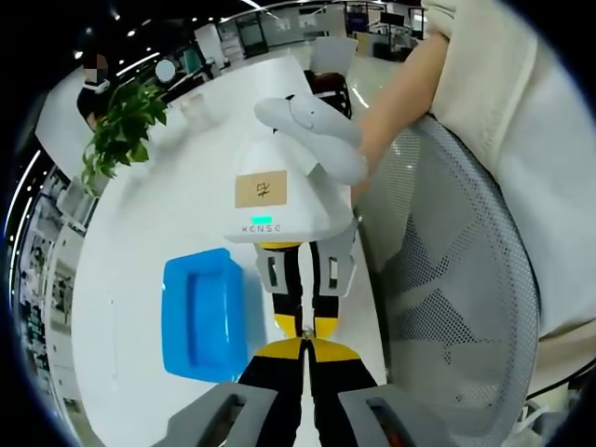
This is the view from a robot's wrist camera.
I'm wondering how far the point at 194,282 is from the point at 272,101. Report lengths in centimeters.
Approx. 30 centimeters
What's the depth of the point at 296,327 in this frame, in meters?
Approx. 0.17 meters
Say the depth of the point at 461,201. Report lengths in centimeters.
Approx. 16 centimeters
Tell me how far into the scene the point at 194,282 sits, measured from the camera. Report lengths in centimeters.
Approx. 28 centimeters
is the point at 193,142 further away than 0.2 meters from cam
Yes
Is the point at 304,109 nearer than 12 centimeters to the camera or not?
Yes
